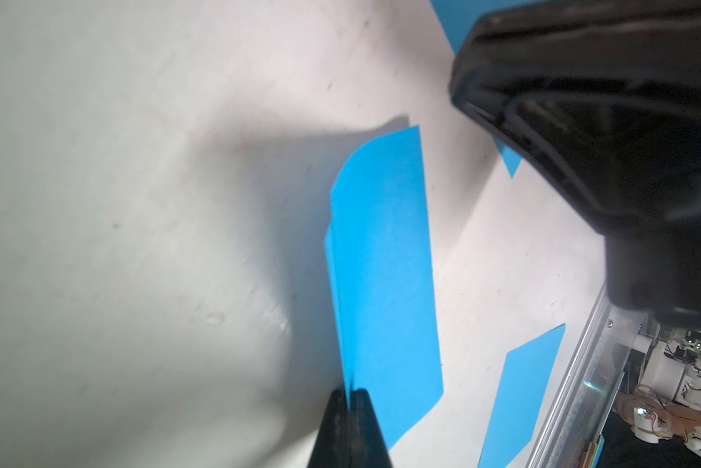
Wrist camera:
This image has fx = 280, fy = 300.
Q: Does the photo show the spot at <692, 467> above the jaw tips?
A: No.
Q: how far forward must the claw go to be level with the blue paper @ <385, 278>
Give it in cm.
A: Around 1.6 cm forward.
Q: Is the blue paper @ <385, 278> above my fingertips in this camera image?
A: Yes.
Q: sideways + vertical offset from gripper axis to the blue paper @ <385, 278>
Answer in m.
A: The gripper should go 0.011 m to the right and 0.036 m up.
